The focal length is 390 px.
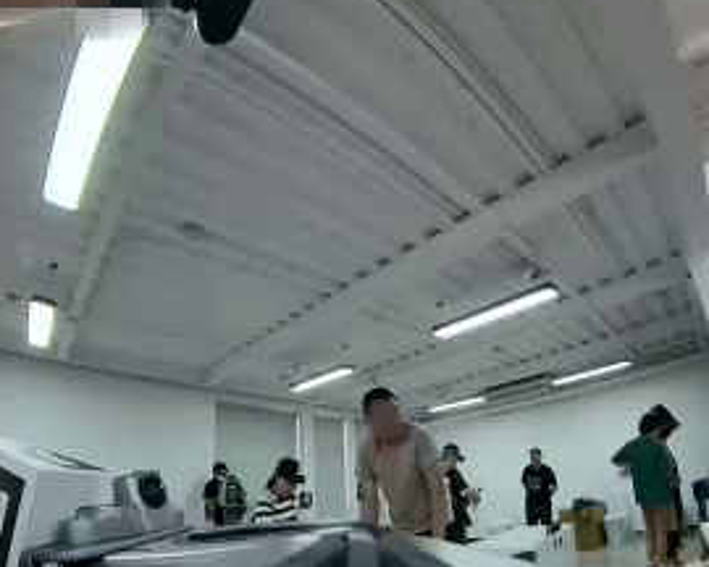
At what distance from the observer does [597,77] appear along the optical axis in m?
1.773

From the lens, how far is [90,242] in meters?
2.481

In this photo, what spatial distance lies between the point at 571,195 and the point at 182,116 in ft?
7.358

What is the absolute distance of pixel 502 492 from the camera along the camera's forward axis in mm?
5321

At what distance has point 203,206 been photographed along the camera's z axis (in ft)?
8.301

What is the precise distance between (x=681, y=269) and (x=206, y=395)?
19.451ft

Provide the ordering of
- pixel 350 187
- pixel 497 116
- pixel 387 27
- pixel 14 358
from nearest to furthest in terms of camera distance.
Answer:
pixel 387 27, pixel 497 116, pixel 350 187, pixel 14 358

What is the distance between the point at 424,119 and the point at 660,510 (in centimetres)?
406.3

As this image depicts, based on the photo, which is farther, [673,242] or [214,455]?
[214,455]

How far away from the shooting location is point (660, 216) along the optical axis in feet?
8.983

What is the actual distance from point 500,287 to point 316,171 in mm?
2195

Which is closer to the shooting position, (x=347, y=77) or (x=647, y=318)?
(x=347, y=77)

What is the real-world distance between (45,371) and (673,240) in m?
7.014

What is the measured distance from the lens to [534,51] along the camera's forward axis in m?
1.692

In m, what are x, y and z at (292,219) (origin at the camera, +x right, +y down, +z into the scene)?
(-0.420, -0.445, 2.713)

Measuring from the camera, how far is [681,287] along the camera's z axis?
3734 millimetres

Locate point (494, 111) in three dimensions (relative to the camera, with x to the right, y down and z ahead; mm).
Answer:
(728, -918, 1981)

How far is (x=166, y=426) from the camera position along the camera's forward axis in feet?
15.821

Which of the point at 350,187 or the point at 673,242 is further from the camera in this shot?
the point at 673,242

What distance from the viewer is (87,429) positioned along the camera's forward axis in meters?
4.225

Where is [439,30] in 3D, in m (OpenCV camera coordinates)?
(0.368, -1.127, 1.621)

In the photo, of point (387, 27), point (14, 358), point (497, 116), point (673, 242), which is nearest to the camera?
point (387, 27)

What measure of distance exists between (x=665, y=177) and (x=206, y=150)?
2870 mm
